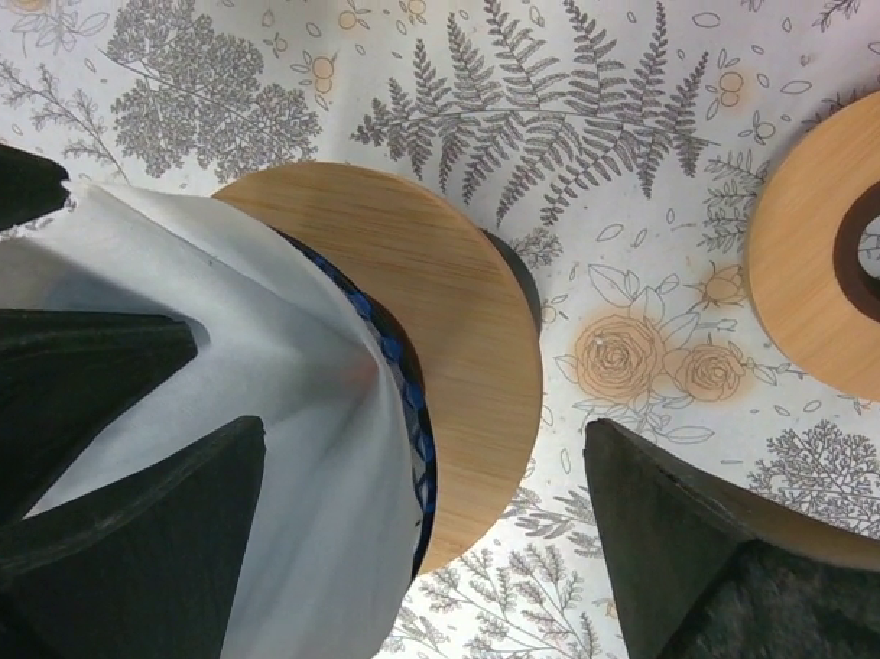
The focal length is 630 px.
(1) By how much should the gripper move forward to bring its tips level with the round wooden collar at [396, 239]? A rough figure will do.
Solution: 4 cm
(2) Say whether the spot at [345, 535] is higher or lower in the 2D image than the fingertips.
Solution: Lower
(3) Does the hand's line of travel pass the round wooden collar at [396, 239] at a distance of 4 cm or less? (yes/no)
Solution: Yes
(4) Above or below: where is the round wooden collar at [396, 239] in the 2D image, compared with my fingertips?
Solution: Above
